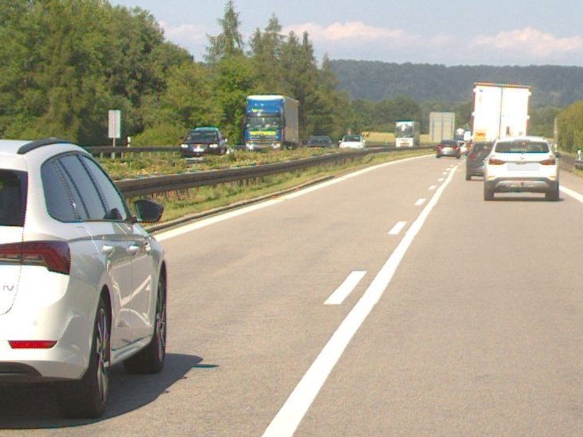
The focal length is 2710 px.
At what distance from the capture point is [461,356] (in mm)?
18351

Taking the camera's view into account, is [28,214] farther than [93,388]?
No

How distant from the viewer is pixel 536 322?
21585mm

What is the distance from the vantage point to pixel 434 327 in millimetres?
21178

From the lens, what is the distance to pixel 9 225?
11.5 meters

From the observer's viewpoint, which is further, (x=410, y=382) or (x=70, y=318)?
(x=410, y=382)

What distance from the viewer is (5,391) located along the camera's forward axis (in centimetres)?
1140

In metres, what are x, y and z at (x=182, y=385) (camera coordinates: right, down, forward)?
(-0.65, 0.99, 16.32)

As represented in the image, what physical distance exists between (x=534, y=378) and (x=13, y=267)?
18.9 ft

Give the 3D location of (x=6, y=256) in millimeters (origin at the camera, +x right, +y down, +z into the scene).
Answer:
(-1221, 160, 11750)

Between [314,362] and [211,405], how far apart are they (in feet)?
8.83

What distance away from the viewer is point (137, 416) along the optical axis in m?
14.6

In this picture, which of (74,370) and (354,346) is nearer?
(74,370)

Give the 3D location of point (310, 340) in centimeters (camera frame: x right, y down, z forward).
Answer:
(14, 87, 1957)

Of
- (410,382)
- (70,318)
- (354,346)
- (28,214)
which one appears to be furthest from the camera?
(354,346)

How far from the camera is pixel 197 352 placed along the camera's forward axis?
1868cm

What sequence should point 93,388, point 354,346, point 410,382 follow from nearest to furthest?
point 93,388 < point 410,382 < point 354,346

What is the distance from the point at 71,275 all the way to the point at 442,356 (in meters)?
6.21

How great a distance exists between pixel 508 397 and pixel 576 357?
9.22 ft

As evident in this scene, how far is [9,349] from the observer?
1151cm

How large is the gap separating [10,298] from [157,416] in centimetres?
304

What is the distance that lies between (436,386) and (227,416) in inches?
80.4

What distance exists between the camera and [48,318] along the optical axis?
1197cm
